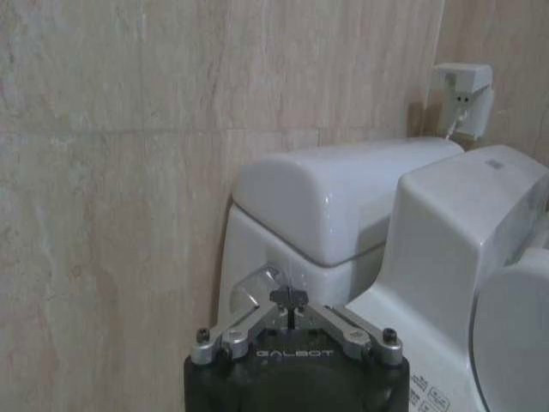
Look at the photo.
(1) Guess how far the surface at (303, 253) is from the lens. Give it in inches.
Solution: Around 10.3 in.
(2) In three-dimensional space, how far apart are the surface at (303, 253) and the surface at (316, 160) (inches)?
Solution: Around 2.8 in.
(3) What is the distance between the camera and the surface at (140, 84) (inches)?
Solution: Around 10.5 in.
